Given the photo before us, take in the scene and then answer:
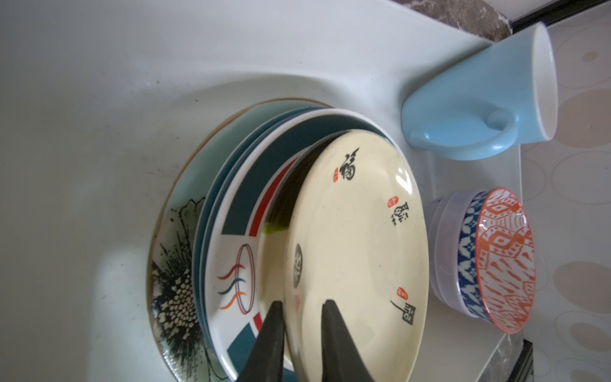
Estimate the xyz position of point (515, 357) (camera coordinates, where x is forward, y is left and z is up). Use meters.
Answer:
(0.494, -0.489, -0.360)

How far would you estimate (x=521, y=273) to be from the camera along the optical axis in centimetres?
21.9

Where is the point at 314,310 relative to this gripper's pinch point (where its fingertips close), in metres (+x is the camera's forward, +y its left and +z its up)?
(0.025, -0.007, -0.011)

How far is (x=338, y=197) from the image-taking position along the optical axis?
0.136 m

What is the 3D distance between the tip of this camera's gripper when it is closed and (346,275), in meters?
0.061

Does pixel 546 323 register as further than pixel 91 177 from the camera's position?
Yes

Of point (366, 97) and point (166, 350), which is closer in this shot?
point (166, 350)

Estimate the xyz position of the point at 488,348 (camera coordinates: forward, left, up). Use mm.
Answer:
(195, -168, -134)

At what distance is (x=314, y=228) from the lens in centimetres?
12.5

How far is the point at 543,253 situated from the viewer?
20.55 inches

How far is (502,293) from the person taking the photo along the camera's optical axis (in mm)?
217

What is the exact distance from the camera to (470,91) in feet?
0.575

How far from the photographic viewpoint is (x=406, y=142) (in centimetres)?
24.3

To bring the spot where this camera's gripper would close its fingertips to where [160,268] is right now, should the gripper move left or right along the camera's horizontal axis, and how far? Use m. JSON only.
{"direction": "left", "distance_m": 0.067}

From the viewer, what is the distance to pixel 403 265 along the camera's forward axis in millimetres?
174

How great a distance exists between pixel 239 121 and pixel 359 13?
0.262ft

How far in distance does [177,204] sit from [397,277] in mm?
164

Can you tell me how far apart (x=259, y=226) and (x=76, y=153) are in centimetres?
9.2

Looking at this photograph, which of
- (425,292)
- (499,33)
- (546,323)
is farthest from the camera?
(546,323)

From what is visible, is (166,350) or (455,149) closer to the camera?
(166,350)

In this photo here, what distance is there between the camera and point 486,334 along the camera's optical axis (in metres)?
0.207

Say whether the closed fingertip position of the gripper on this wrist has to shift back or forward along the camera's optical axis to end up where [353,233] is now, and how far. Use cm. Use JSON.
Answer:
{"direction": "forward", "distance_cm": 5.5}

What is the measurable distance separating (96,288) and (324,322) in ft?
0.374

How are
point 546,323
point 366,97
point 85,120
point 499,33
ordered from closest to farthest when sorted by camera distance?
1. point 85,120
2. point 366,97
3. point 499,33
4. point 546,323

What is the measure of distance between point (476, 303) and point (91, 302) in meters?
0.256

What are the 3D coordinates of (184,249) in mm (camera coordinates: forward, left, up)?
(111, 62, -28)

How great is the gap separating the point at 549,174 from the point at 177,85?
735 millimetres
